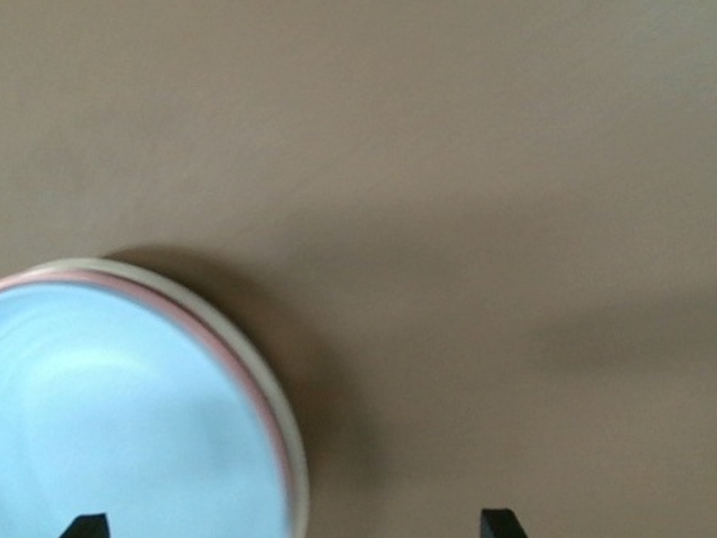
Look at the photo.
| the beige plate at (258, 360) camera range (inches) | 10.7 |
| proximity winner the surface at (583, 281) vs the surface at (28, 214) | surface at (583, 281) |
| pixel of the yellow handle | no yellow handle visible |
